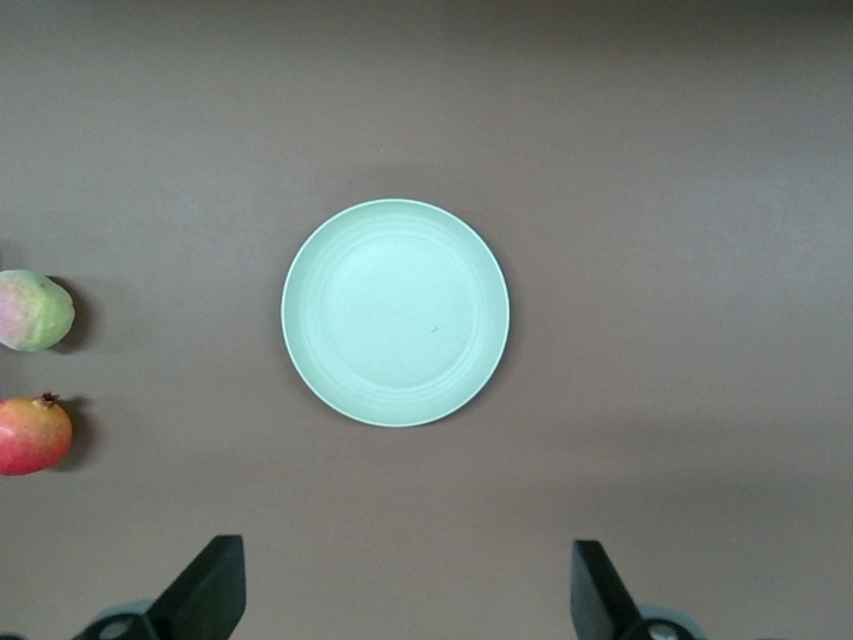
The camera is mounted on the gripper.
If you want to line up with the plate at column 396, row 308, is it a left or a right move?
left
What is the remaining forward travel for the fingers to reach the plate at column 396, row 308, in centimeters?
I'd say 41 centimeters.
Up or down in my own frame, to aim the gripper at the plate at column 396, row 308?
It's up.
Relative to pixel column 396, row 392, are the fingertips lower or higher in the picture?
The fingertips are lower in the picture.
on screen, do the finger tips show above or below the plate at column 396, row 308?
The finger tips appear below the plate at column 396, row 308 in the photo.
